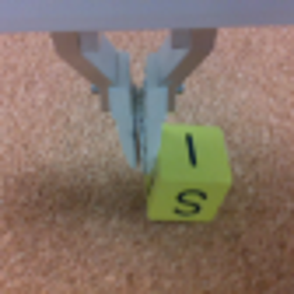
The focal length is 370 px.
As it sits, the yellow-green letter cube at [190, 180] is 4 centimetres tall.
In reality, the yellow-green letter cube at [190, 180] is 3 centimetres wide.
